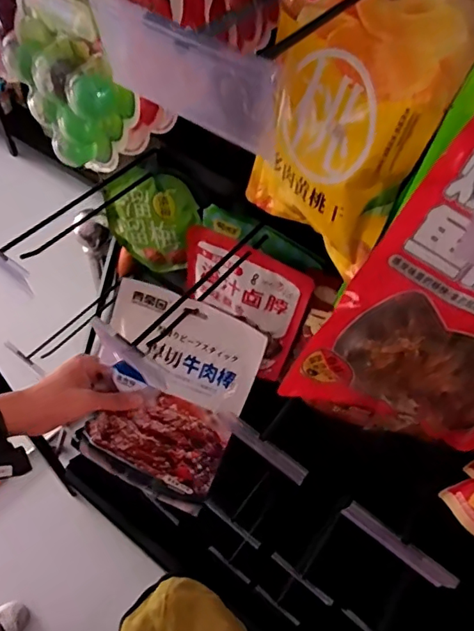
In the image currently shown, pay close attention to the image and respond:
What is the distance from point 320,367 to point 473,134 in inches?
7.66

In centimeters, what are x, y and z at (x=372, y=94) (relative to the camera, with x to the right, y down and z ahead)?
(10.2, -16.6, 40.2)

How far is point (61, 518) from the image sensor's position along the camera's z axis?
1516 mm

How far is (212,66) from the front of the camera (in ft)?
0.711

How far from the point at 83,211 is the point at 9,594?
3.826ft

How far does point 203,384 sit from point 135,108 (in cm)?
30.4

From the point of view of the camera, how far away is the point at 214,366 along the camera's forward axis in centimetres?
57.9

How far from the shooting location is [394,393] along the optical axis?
16.16 inches

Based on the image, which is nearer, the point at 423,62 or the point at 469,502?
the point at 423,62

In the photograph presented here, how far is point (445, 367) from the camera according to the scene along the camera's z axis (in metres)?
0.376

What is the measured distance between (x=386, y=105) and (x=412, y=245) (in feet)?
0.426

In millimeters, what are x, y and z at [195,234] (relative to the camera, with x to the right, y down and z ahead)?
(-57, -106, 687)

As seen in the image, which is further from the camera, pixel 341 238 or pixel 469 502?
pixel 469 502

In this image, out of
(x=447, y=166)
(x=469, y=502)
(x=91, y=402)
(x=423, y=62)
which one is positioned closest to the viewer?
(x=447, y=166)

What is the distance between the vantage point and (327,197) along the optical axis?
0.467 meters

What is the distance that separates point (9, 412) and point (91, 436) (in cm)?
12.6

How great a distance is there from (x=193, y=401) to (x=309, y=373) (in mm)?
203

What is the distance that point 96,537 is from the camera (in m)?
1.480

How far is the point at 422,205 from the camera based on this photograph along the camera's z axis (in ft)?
1.033

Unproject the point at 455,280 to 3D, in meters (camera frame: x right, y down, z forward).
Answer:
(0.138, -0.021, 0.330)

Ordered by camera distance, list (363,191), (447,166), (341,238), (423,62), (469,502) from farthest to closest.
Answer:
1. (469,502)
2. (341,238)
3. (363,191)
4. (423,62)
5. (447,166)

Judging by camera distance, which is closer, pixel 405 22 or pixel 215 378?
pixel 405 22

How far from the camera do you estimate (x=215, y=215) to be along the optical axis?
68.4 cm
